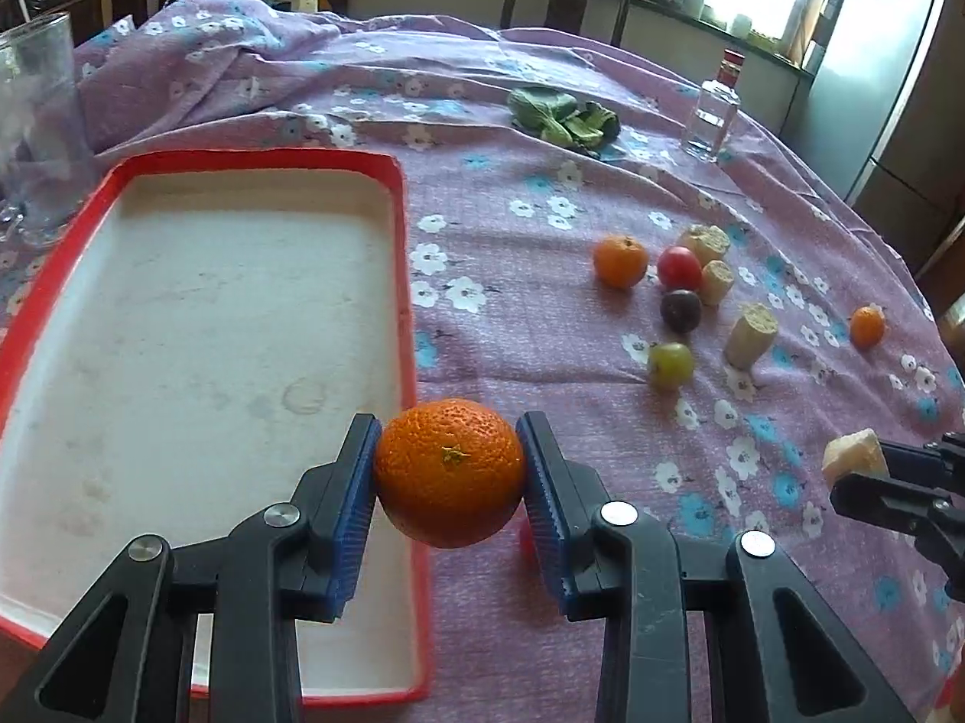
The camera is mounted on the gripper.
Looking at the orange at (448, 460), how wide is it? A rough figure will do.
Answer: Roughly 3 cm.
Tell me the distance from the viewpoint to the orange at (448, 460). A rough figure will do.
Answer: 10 cm, roughly.
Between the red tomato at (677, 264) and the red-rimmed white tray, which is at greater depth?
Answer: It would be the red tomato.
